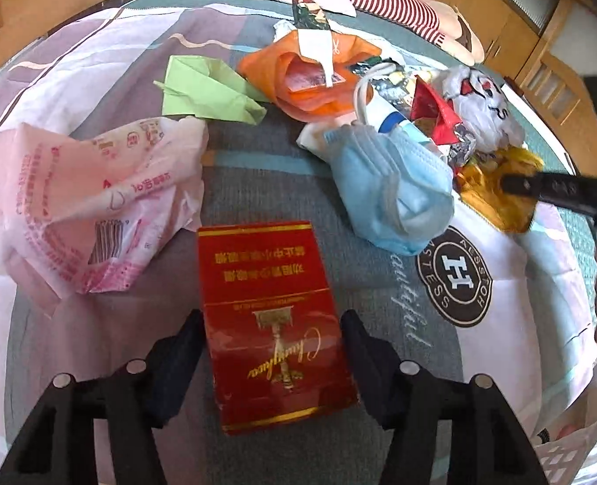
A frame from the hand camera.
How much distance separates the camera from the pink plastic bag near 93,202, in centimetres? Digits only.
7.6

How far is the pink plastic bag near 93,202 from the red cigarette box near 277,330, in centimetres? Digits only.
8.4

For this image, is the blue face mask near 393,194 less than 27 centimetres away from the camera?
yes

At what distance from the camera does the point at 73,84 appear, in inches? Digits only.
6.7

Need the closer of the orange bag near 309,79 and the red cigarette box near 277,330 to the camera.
red cigarette box

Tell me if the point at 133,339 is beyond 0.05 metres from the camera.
yes

